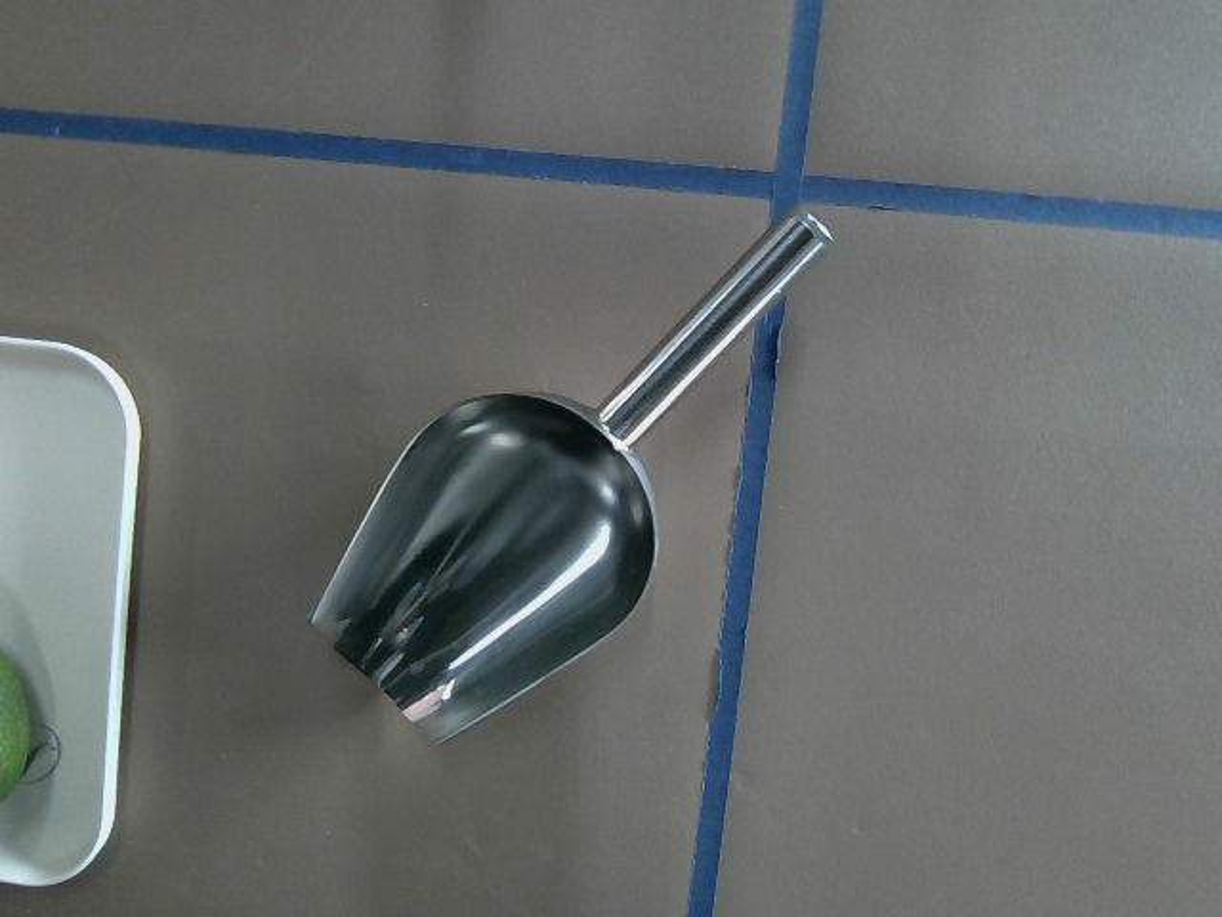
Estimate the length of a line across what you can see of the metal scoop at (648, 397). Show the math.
Actual size ≈ 23.5 cm
Edge pixels: (370, 676), (821, 225)
Size in pixels = √((821 - 370)² + (676 - 225)²) = 638 px
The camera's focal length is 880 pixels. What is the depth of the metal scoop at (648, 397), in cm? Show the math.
Depth = focal length · actual size / size in pixels = 880 · 23.5 / 638 = 32.4 cm
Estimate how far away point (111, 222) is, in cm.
35.2
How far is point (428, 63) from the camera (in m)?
0.34
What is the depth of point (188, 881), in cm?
37.1
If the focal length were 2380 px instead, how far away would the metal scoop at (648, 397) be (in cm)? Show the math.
Depth = focal length · actual size / size in pixels = 2380 · 23.5 / 638 = 87.7 cm
